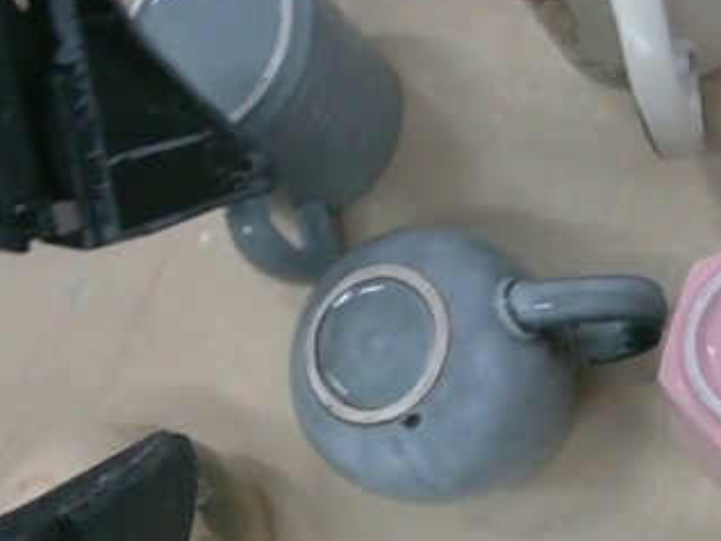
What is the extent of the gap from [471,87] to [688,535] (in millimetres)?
211

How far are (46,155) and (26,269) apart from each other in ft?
0.927

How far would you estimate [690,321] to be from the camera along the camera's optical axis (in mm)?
241

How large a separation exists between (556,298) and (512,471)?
0.061 meters

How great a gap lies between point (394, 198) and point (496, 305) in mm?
138

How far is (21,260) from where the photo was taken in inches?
21.90

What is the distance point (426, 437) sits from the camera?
0.306m

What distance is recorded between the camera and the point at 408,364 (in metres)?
0.310

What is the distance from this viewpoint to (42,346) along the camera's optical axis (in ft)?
1.737

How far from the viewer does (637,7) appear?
11.73 inches

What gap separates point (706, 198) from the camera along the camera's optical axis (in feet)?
1.191

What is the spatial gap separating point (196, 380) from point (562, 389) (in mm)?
203

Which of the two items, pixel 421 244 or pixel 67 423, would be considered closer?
pixel 421 244

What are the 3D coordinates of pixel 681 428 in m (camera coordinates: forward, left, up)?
(0.250, -0.085, -0.042)

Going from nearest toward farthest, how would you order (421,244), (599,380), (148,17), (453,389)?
(453,389) → (421,244) → (599,380) → (148,17)

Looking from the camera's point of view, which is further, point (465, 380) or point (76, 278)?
point (76, 278)

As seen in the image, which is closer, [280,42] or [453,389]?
[453,389]

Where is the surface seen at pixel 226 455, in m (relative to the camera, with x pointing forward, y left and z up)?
(0.448, 0.059, -0.083)

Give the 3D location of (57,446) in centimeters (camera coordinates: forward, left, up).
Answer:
(50.0, 14.6, -8.7)

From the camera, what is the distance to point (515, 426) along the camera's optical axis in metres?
0.310

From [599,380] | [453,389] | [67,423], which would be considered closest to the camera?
[453,389]

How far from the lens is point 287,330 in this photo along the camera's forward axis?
0.449m
